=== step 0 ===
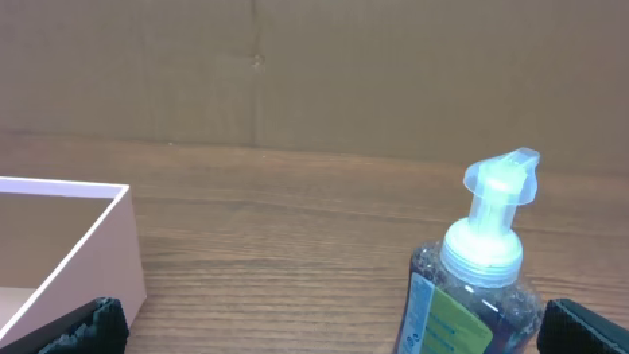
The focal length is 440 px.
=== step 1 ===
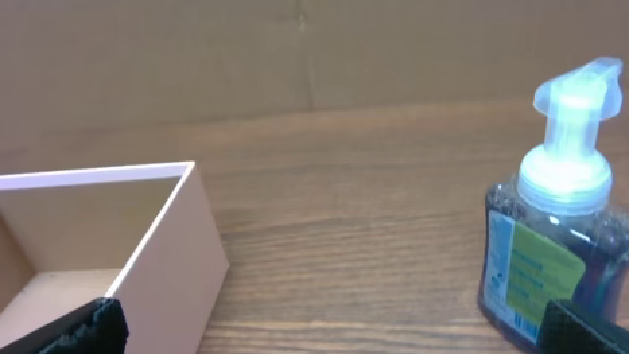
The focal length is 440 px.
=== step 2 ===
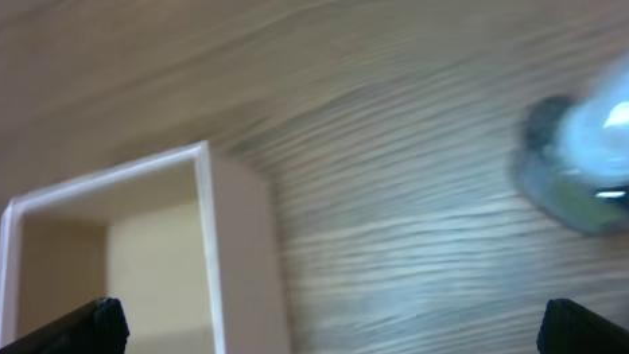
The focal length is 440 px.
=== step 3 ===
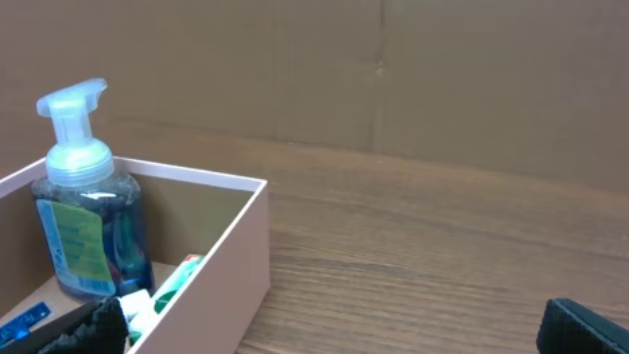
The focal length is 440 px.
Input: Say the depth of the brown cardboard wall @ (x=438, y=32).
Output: 535 mm.
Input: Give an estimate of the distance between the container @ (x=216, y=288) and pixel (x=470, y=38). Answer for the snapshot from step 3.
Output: 434 mm.
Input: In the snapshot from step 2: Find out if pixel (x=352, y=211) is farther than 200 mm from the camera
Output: Yes.
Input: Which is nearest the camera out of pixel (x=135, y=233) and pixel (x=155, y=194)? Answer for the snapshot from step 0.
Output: Pixel (x=135, y=233).
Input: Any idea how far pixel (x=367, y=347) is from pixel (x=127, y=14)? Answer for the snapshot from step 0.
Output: 491 mm.
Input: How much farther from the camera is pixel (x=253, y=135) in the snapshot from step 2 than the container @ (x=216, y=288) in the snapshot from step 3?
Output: 153 mm.
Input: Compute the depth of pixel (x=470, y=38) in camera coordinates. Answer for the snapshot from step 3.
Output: 527 mm.
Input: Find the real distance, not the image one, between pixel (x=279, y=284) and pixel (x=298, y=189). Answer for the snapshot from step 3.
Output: 172 mm.
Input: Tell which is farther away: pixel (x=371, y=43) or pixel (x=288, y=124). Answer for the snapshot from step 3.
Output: Pixel (x=288, y=124).
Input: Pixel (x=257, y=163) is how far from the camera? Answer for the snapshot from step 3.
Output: 598 mm.
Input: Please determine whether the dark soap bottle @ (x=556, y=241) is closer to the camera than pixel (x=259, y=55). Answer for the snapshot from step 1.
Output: Yes.
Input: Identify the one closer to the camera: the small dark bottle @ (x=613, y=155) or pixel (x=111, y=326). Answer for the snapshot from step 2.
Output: Pixel (x=111, y=326).
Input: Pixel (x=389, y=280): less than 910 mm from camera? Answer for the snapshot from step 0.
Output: Yes.
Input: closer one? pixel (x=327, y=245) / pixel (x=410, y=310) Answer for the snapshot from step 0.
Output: Pixel (x=410, y=310).
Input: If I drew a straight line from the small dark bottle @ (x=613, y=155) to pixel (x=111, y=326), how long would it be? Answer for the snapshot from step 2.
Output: 335 mm.
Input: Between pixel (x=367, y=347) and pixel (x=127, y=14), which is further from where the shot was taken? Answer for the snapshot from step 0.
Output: Pixel (x=127, y=14).
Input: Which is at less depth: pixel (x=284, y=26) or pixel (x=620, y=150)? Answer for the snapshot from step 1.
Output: Pixel (x=620, y=150).
